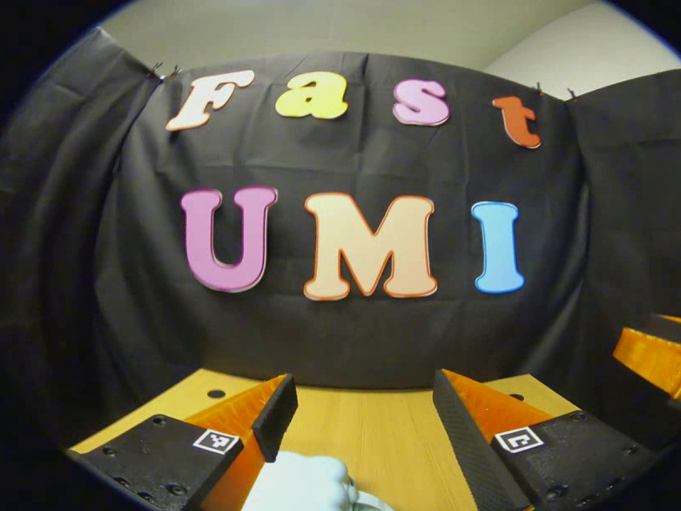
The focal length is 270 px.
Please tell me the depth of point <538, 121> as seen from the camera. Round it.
66 cm
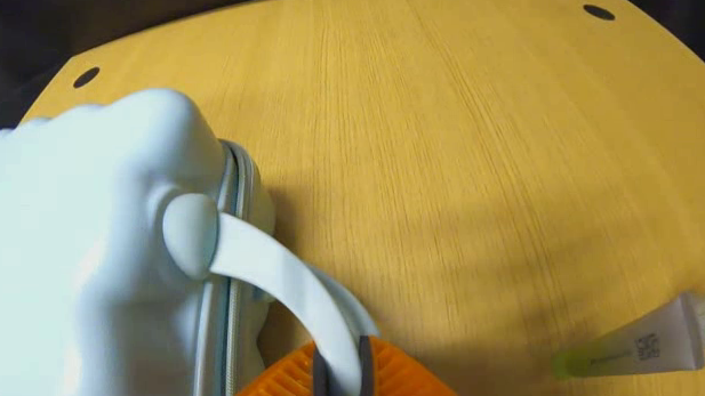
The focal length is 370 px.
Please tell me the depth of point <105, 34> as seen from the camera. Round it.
48 cm
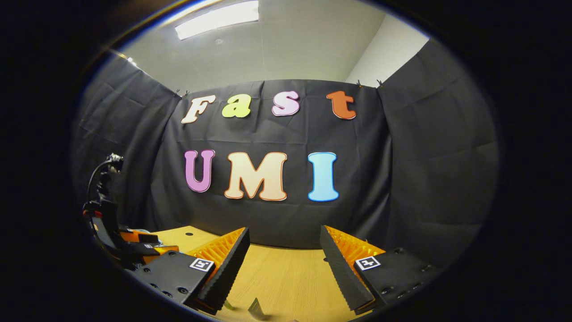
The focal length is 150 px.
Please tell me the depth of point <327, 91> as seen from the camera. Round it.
91 cm
